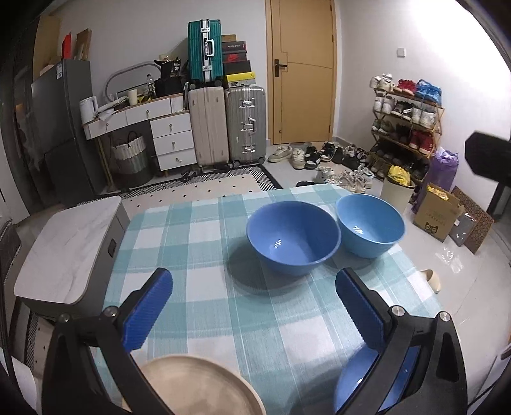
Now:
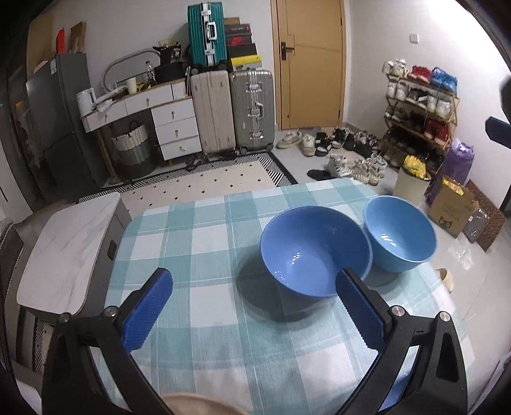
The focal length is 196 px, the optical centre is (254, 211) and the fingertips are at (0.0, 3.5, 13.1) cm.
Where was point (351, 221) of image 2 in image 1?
[324, 212]
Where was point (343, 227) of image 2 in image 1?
[317, 217]
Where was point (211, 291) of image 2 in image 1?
[205, 272]
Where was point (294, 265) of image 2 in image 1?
[277, 248]
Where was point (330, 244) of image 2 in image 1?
[306, 233]
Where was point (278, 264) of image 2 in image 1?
[263, 246]
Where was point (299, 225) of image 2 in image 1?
[280, 216]
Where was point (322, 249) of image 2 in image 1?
[301, 239]
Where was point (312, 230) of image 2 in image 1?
[291, 222]
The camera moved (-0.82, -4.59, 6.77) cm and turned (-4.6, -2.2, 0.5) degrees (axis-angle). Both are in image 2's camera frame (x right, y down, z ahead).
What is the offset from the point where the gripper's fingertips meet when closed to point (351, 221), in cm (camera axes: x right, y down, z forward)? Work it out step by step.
In image 1: (324, 212)
Lens distortion: small
Corrected for the turn = (324, 212) rotated by (4.6, 2.2, -0.5) degrees = (333, 195)
Parallax in y = 195 - 221 = -26 px
Pixels from centre = 195 - 211 = -16 px
Depth = (focal length * move down - pixels from centre * move ahead) / parallax = (196 * (-4.59) - (-16) * 6.77) / (-26) = (-899.64 - (-108.32)) / (-26) = -791.32 / (-26) = 30.4 cm
Right of the camera ~ 16.4 cm
Down from the camera ~ 1.6 cm
From the fingertips = (right, down, depth) - fingertips = (16.4, 1.6, 30.4) - (0.0, 3.5, 13.1) = (16.4, -1.9, 17.3) cm
Would the fingertips close on that exact spot? no
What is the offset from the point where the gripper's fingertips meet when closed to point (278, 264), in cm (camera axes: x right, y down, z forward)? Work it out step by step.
In image 1: (263, 246)
Lens distortion: small
Corrected for the turn = (263, 246) rotated by (4.6, 2.2, -0.5) degrees = (271, 230)
Parallax in y = 230 - 264 = -34 px
Pixels from centre = 230 - 211 = 19 px
Depth = (focal length * move down - pixels from centre * move ahead) / parallax = (196 * (-4.59) - 19 * 6.77) / (-34) = (-899.64 - 128.63) / (-34) = -1028.27 / (-34) = 30.2 cm
Right of the camera ~ 3.9 cm
Down from the camera ~ 8.3 cm
From the fingertips = (right, down, depth) - fingertips = (3.9, 8.3, 30.2) - (0.0, 3.5, 13.1) = (3.9, 4.8, 17.1) cm
Would the fingertips close on that exact spot? no
